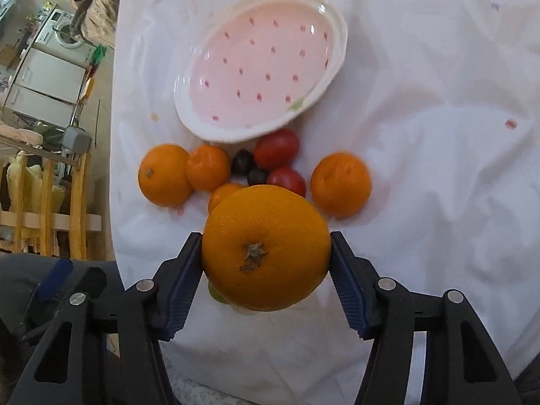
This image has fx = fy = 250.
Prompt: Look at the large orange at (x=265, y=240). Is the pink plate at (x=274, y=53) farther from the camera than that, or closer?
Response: Farther.

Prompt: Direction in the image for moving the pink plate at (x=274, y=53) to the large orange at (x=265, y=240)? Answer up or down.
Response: Down.

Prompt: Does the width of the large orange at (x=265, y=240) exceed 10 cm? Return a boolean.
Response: False

